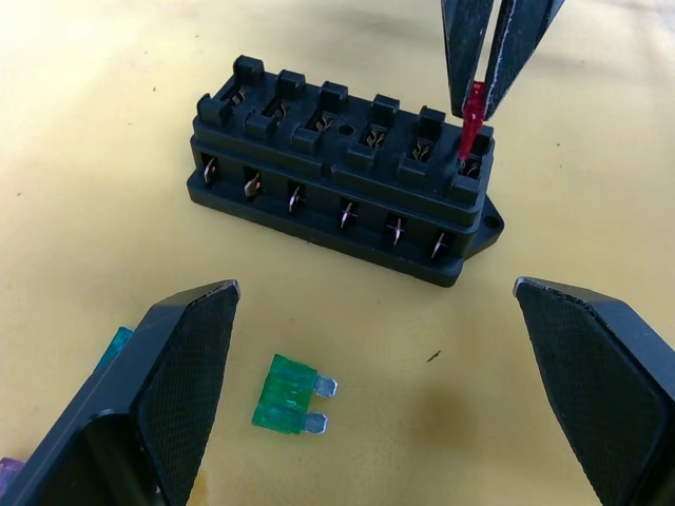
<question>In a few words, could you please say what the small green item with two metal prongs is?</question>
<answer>A green blade fuse</answer>
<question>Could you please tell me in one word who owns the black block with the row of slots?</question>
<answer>Unknown</answer>
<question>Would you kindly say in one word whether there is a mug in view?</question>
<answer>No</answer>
<question>Tell me the distance from the camera to the spot at (445, 399). Answer in metres.</question>
<answer>0.111</answer>
